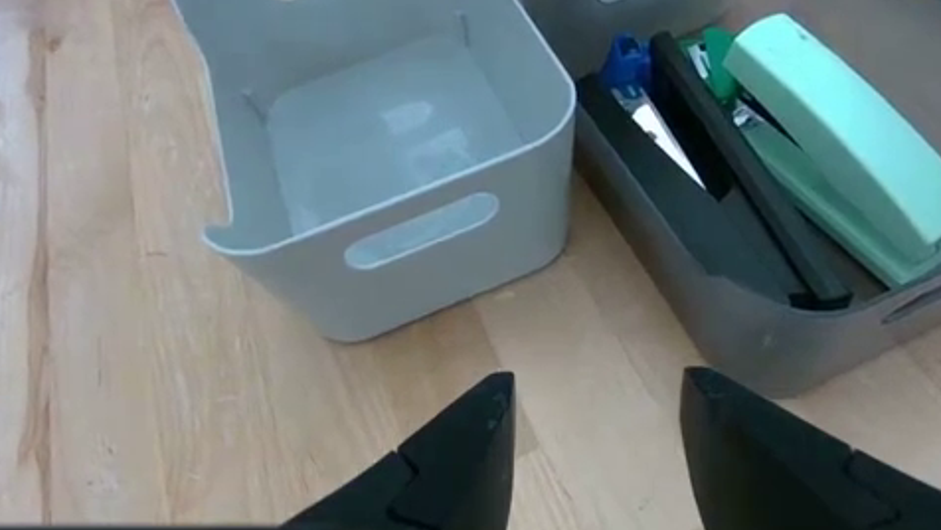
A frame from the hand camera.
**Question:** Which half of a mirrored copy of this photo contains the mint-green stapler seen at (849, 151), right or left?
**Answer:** Left

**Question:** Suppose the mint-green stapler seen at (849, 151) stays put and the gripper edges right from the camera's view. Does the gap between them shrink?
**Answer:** Yes

